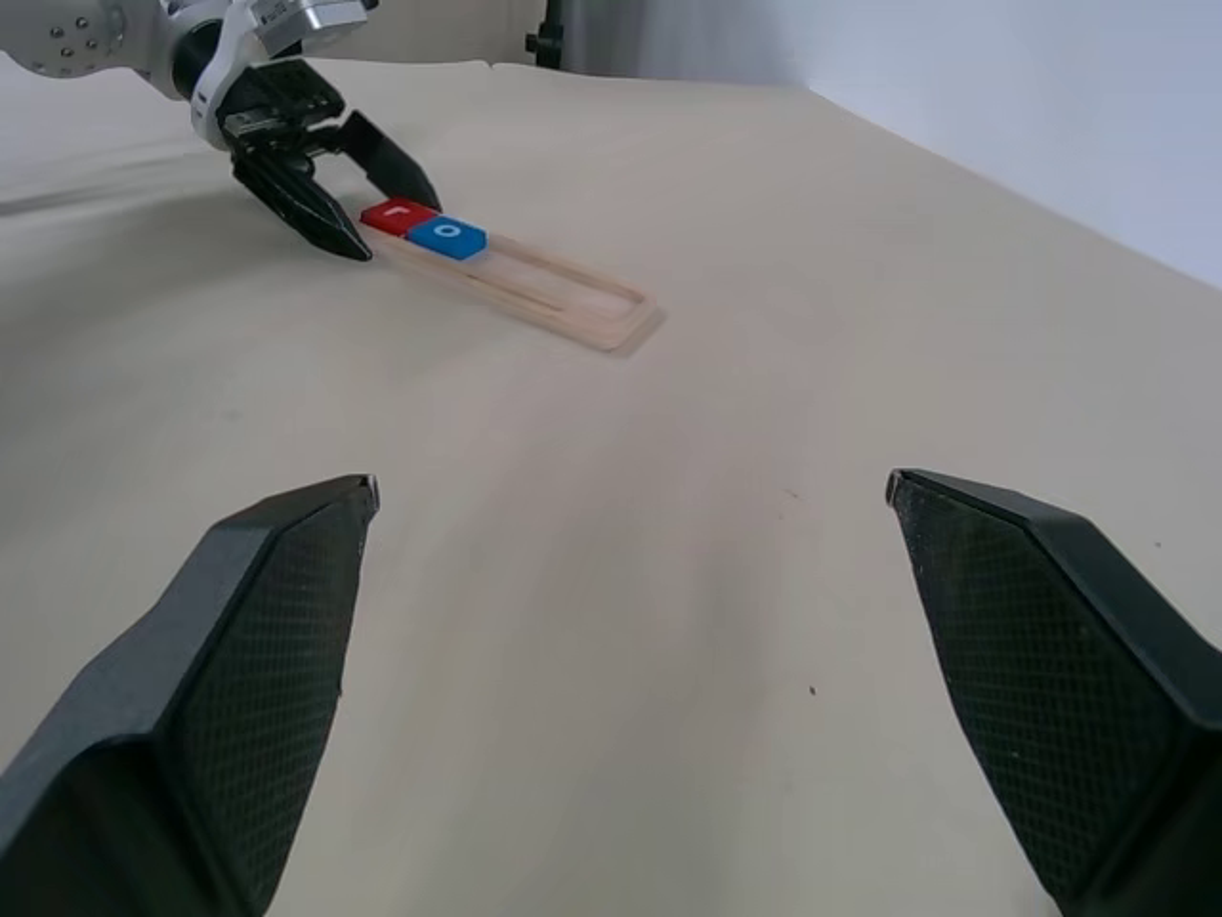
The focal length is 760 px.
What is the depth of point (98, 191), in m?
0.434
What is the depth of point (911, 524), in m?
0.100
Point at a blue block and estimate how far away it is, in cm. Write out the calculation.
Pixel: (447, 237)
Edges: (419, 226), (483, 250)
Size in pixels = sqrt((483 - 419)^2 + (250 - 226)^2) = 68 px
Actual size ≈ 3.8 cm
Depth = focal length * actual size / size in pixels = 760 * 3.8 / 68 = 42.5 cm
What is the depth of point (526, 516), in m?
0.259
